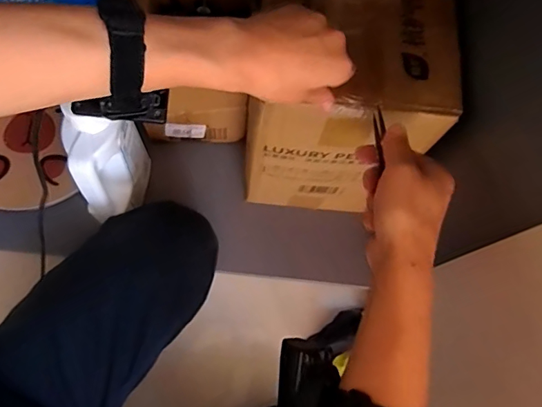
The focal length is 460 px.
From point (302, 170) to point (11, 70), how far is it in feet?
1.173

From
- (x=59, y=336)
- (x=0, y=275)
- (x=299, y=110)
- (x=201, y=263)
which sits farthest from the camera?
(x=0, y=275)

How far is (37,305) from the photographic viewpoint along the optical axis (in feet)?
1.591

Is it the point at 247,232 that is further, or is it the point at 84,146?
the point at 247,232

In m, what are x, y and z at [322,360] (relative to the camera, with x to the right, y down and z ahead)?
(0.035, 0.109, 0.327)

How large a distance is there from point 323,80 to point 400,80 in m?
0.126

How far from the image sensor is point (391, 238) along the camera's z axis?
0.322m

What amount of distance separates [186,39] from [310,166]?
27.3 centimetres

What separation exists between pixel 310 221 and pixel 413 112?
304mm

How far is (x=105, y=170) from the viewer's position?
20.37 inches

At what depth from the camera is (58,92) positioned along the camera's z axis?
0.264m

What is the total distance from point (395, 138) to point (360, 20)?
155 millimetres

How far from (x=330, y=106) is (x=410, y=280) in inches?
7.04

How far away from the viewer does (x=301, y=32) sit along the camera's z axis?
33.7cm

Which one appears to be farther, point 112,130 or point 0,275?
point 0,275

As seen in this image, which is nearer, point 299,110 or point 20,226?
point 299,110

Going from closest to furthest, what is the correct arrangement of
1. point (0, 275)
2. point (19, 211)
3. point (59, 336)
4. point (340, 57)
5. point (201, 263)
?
point (340, 57)
point (59, 336)
point (201, 263)
point (19, 211)
point (0, 275)

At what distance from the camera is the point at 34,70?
24.6 centimetres

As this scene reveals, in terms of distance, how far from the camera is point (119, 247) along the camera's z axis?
51.8 cm

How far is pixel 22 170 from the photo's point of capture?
652mm

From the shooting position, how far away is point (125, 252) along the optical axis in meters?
0.514

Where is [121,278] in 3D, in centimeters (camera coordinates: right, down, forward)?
(-16.6, 8.3, 50.0)

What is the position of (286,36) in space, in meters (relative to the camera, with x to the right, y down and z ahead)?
(0.012, -0.123, 0.332)
